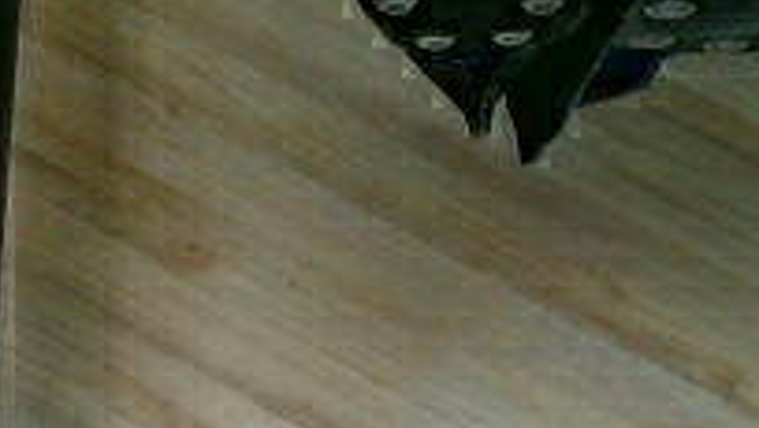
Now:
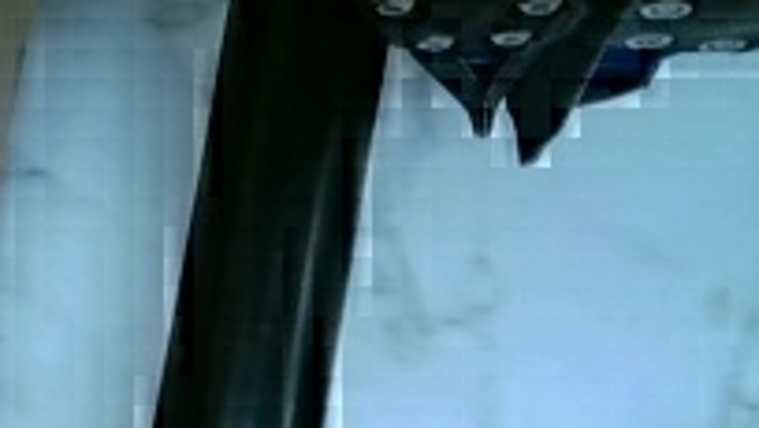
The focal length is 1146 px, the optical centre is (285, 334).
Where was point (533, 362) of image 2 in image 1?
out of view
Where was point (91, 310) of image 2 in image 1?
out of view
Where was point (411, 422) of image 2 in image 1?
out of view
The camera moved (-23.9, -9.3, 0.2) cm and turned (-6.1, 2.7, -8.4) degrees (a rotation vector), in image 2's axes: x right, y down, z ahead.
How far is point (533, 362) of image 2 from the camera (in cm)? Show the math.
In image 1: out of view, so can't triangulate
Depth by eye ≈ 23.3 cm
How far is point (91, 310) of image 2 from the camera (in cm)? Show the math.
In image 1: out of view, so can't triangulate
Depth by eye ≈ 22.6 cm
